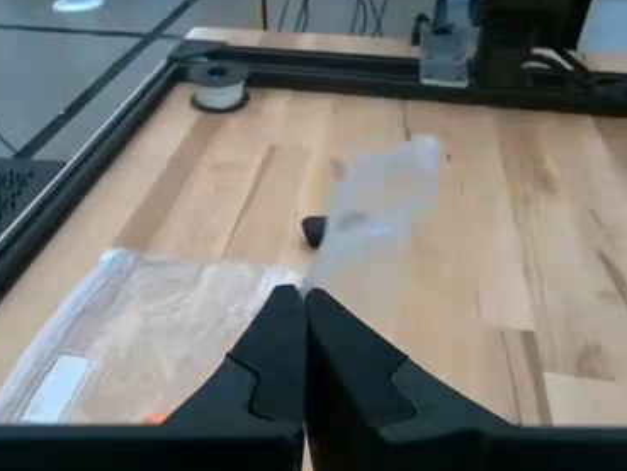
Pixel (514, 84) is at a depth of 610mm.
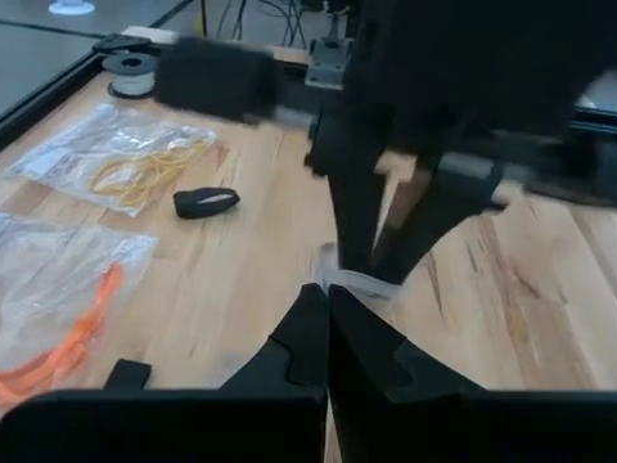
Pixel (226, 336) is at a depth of 281mm.
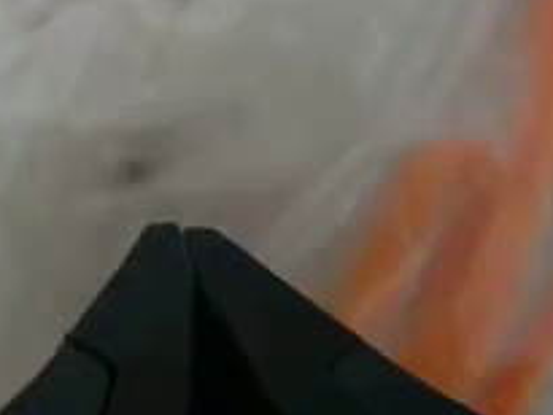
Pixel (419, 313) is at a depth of 130mm.
